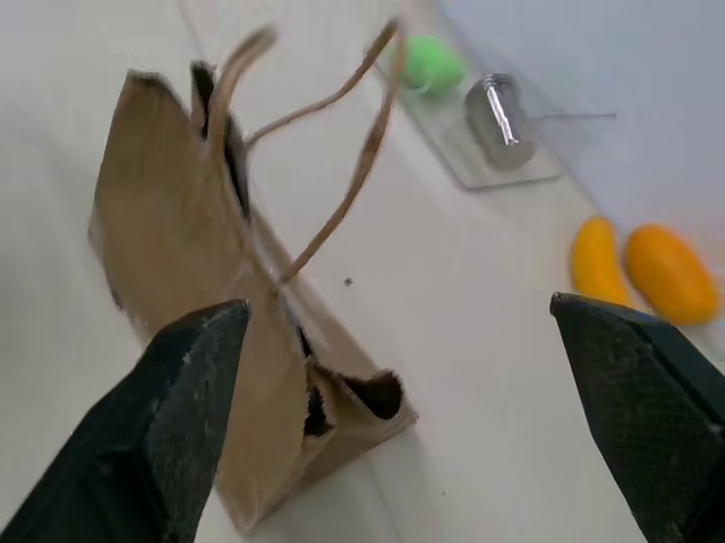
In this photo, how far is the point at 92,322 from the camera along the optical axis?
0.265 m

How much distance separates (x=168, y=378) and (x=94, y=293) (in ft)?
0.819

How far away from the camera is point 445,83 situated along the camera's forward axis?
1.656ft

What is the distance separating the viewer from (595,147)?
0.512 m

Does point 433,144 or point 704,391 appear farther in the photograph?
point 433,144

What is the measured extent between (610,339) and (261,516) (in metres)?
0.220

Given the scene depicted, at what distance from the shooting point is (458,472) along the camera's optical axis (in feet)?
0.957

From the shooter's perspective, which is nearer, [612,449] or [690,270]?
[612,449]

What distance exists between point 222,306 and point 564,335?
0.074 meters

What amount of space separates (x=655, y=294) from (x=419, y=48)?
0.359 meters

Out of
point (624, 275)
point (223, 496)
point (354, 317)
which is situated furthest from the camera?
point (624, 275)

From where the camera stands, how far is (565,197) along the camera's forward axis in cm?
54.3

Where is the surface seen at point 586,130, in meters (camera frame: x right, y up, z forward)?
(0.265, 0.163, 0.514)

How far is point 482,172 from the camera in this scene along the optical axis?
19.29 inches

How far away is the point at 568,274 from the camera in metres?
0.459

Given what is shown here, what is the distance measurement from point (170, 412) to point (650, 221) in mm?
547

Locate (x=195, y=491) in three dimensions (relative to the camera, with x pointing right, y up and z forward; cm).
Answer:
(-2.6, -3.5, 7.1)

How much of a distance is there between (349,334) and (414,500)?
116 mm

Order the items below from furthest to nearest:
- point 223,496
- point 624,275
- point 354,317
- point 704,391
point 624,275, point 354,317, point 223,496, point 704,391

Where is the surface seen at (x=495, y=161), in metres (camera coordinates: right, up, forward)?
(0.155, 0.124, 0.501)

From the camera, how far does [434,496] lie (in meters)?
0.279

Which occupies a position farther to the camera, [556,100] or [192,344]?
[556,100]

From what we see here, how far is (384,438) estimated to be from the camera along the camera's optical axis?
0.281 meters
